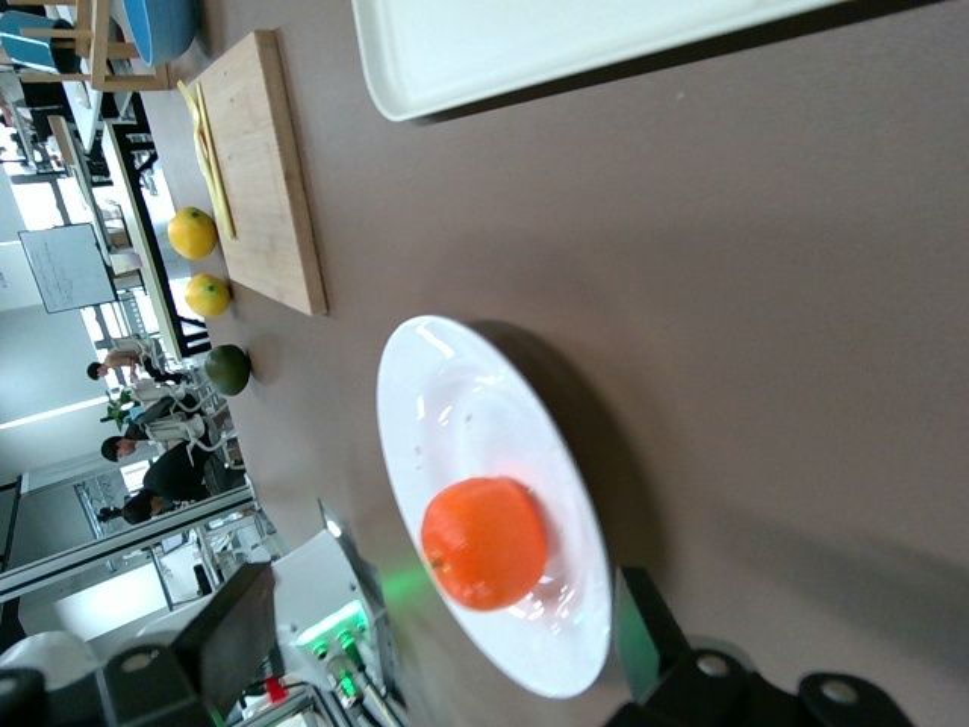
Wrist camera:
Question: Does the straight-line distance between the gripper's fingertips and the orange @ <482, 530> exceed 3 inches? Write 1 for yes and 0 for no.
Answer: 1

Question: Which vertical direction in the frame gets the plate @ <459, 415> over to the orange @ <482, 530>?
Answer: down

